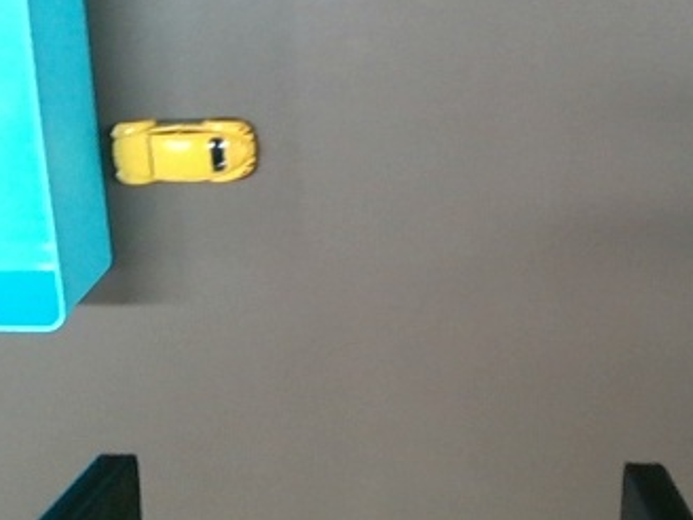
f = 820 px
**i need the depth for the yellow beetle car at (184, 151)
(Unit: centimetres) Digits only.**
59.7

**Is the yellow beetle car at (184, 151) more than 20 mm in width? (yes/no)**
yes

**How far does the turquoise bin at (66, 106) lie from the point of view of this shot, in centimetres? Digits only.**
57.1

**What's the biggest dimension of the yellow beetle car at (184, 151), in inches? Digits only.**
4.3

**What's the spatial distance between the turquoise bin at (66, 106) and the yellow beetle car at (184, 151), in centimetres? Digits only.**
8.5

